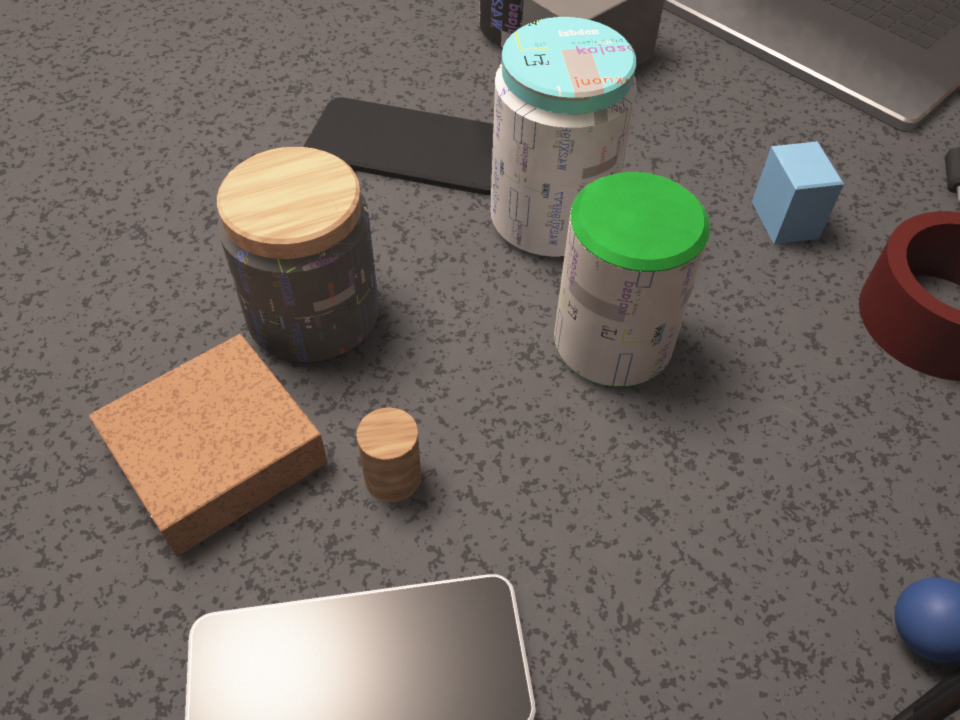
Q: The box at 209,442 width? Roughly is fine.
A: Approximately 9 centimeters
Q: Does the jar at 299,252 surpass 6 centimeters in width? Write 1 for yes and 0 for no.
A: 1
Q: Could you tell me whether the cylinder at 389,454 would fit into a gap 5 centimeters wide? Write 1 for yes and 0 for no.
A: 1
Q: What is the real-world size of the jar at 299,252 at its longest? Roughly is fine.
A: Approximately 12 centimeters
